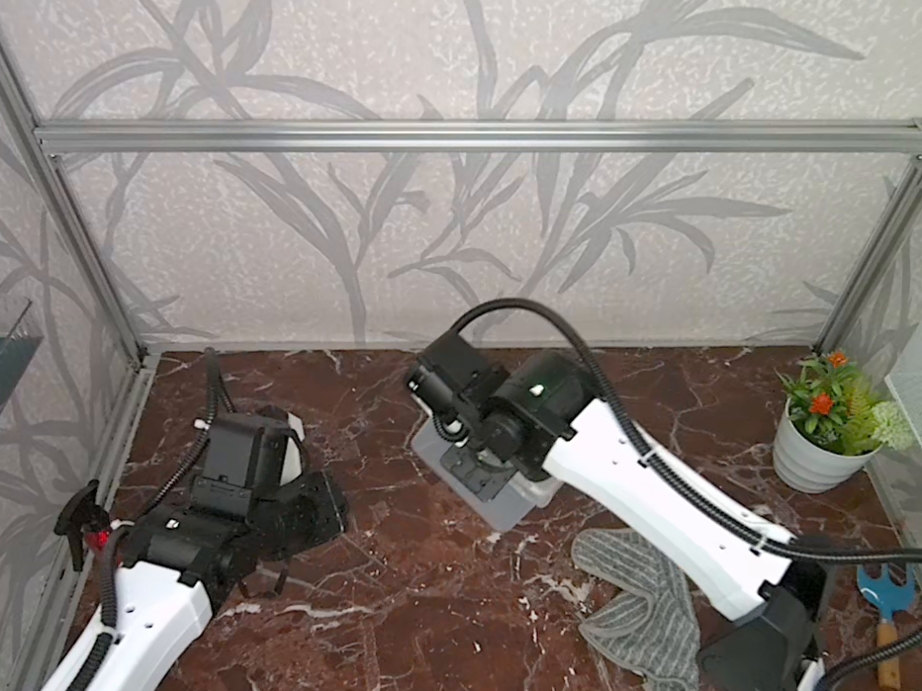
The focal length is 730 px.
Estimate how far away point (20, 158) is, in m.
0.954
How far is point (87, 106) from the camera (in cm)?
94.3
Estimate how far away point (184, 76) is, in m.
0.914
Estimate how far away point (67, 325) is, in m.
1.082
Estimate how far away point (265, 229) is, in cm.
109.4
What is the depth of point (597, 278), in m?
1.171
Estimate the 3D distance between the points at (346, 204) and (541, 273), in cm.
32.4
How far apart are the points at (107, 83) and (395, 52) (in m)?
0.367
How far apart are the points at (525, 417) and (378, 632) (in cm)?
49.4
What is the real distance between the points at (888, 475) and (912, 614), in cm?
25.9
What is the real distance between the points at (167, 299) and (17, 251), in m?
0.253
